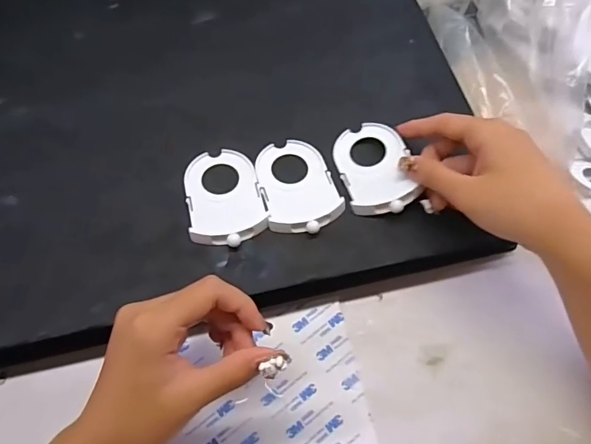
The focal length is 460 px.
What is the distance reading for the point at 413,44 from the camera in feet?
1.42

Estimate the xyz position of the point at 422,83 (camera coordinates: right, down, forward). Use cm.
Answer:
(11.3, -12.3, 40.9)

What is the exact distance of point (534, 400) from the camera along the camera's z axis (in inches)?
12.89

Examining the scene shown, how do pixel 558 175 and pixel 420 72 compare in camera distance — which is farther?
pixel 420 72

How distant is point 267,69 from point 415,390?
293mm

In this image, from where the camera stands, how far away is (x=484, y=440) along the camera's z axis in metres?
0.32

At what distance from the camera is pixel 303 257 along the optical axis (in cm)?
33.6

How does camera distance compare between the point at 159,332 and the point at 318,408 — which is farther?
the point at 318,408

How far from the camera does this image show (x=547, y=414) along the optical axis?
1.063ft

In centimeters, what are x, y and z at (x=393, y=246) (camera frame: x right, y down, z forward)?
(7.3, 1.8, 34.2)

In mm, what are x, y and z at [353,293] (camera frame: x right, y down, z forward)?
(46, 56, 366)

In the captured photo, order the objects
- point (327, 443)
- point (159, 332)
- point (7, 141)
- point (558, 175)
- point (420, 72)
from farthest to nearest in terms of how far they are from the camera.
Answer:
1. point (420, 72)
2. point (7, 141)
3. point (327, 443)
4. point (558, 175)
5. point (159, 332)

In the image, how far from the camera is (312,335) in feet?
1.15

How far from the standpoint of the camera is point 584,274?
0.28 metres

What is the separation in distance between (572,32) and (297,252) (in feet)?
1.02

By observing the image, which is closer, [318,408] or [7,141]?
[318,408]

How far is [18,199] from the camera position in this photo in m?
0.36

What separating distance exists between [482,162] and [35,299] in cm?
32.4

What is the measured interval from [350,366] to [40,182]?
27.6 cm

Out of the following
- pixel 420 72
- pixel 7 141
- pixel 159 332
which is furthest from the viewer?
pixel 420 72

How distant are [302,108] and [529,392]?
279 mm

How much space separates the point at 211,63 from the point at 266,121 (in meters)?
0.08

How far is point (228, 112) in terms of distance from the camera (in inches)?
15.21
